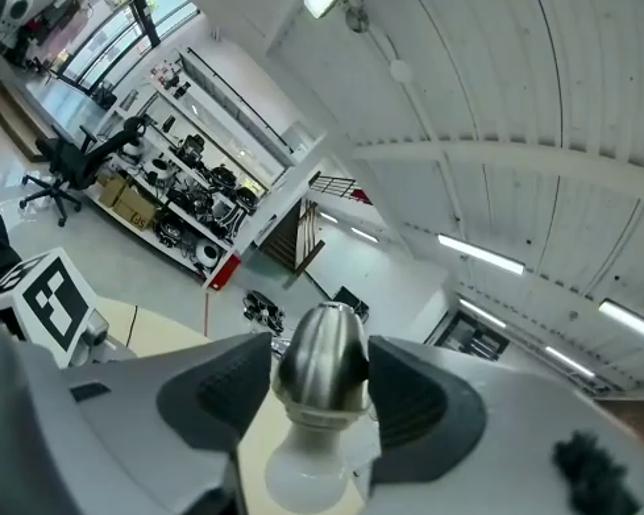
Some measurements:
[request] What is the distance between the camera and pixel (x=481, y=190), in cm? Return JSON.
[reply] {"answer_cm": 181.1}
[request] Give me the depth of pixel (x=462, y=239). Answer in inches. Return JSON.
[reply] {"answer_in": 109.2}
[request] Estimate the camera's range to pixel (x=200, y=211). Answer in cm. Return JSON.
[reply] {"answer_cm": 200.7}
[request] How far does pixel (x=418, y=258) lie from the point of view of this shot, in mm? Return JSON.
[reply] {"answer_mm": 4772}
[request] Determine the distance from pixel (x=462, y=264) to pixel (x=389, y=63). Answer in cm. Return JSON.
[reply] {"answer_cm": 379.8}
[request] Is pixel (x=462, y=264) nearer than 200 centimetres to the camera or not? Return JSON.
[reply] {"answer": false}
